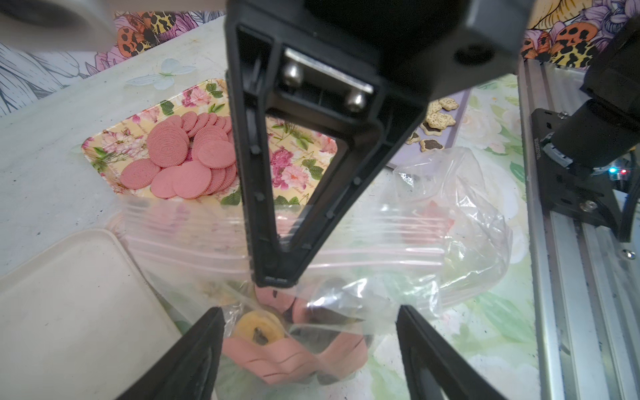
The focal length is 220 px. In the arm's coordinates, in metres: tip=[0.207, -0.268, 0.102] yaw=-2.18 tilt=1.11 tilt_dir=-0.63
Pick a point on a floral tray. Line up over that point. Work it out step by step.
Floral tray: at (114, 142)
Where the gripper would land: (310, 343)
Error right in the picture ≈ -0.266 m
Error up in the picture ≈ 0.218 m
Picture right, in the arm's axes = (cos(yaw), sin(yaw)) = (cos(-2.18), sin(-2.18)) = (-0.572, -0.820)
Picture up, in the arm's axes = (-sin(yaw), cos(yaw)) = (0.820, -0.572)
Move = error right × picture right + error up × picture up = -0.266 × (-0.572, -0.820) + 0.218 × (0.820, -0.572) = (0.331, 0.093) m
Goal = tip + move = (0.207, -0.268) + (0.331, 0.093) = (0.538, -0.175) m
Distance to move = √(0.331² + 0.093²) = 0.344 m
Lined up already (within 0.02 m)? 0.344 ≥ 0.02, so no
